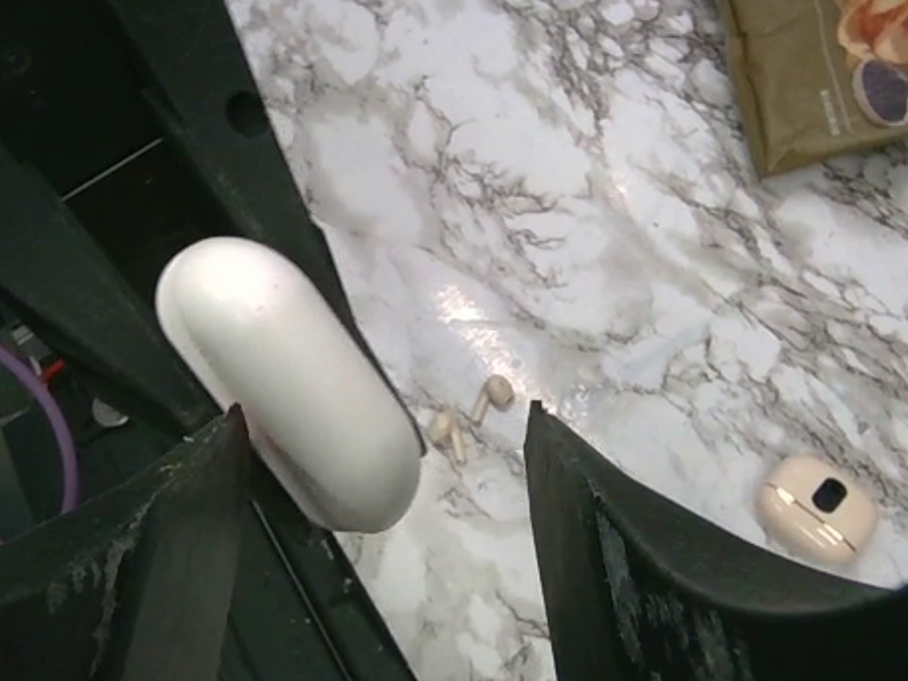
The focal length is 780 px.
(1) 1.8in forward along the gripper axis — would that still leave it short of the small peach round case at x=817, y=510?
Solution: Yes.
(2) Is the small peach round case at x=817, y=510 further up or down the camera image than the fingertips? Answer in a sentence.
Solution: The small peach round case at x=817, y=510 is further down in the camera image.
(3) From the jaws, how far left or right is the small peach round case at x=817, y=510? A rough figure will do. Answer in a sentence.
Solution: The lateral shift required before the jaws line up with the small peach round case at x=817, y=510 is 21cm right.
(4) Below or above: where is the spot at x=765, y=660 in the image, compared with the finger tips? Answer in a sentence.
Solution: In the image, the spot at x=765, y=660 is below the finger tips.
